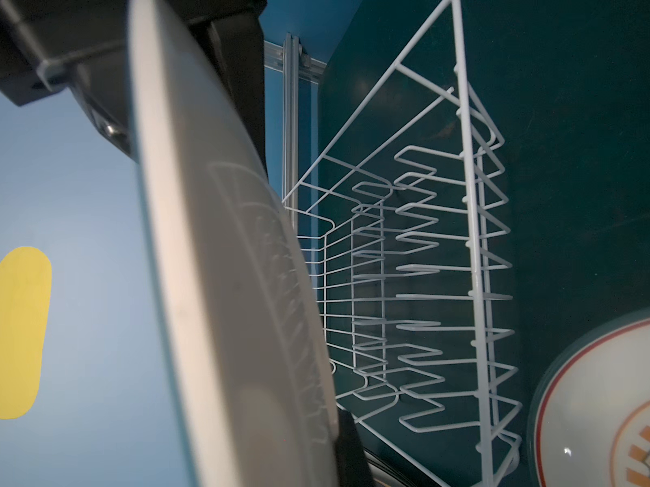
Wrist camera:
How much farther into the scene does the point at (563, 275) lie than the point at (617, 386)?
4.8 centimeters behind.
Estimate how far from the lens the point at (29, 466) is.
38.1 centimeters from the camera.
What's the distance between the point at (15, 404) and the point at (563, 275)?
Straight line: 71.8 centimeters.
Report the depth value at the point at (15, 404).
Estimated at 39.0 centimeters.
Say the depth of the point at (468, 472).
Close to 24.4 centimeters.
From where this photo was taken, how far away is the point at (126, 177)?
The camera is 52.1 centimeters from the point at (126, 177).
